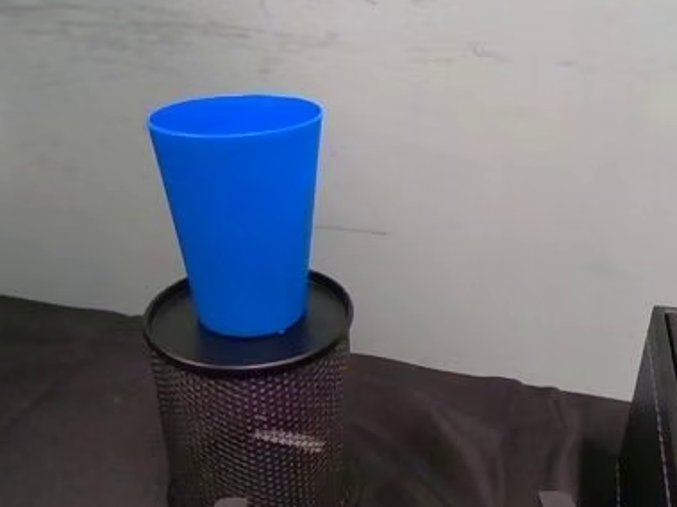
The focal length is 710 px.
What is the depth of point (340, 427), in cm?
28.3
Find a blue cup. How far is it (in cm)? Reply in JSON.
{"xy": [238, 156], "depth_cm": 22.0}
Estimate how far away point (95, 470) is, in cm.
34.0
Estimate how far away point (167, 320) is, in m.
0.28
